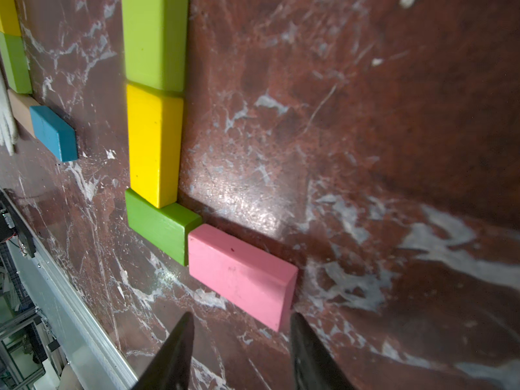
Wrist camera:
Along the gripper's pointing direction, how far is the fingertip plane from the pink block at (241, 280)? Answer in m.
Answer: 0.018 meters
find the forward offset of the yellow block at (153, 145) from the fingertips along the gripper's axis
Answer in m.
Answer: 0.055 meters
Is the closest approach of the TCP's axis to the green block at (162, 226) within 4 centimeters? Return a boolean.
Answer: False
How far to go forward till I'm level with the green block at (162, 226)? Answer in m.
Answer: 0.052 meters
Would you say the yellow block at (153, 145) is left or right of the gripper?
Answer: Left
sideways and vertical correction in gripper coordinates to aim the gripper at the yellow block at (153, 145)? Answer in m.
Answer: Left by 0.048 meters, up by 0.058 meters
